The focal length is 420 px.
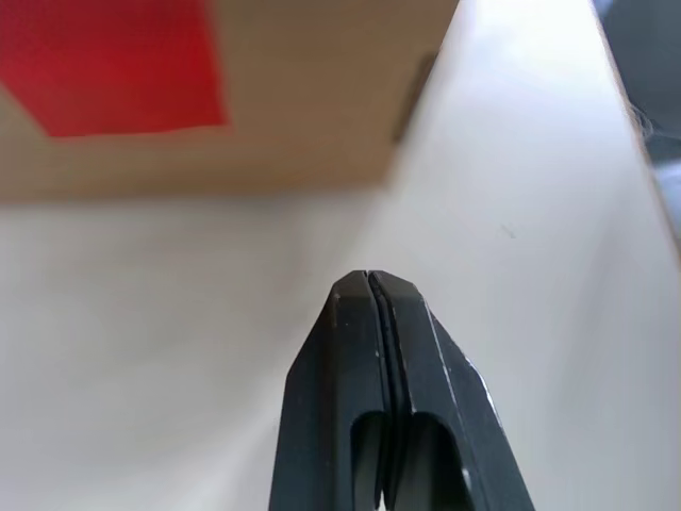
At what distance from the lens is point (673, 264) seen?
0.137 m

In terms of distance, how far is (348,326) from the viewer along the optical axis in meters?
0.068

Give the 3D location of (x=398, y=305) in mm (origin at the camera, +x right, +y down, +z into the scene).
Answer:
(10, 8, 72)

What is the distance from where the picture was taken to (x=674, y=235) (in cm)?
14.2

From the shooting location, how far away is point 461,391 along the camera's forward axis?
61mm

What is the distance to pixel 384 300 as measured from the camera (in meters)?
0.074

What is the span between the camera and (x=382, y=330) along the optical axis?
69 mm

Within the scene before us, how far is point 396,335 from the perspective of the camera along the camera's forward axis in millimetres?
67

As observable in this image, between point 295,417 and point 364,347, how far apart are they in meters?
0.014

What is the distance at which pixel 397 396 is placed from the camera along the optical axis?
6.1 cm

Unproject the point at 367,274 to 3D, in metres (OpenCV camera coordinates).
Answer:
(0.006, 0.004, 0.090)

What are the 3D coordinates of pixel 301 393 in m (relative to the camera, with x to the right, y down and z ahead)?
(-0.006, 0.020, 0.062)

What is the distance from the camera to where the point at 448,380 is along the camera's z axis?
0.062 m
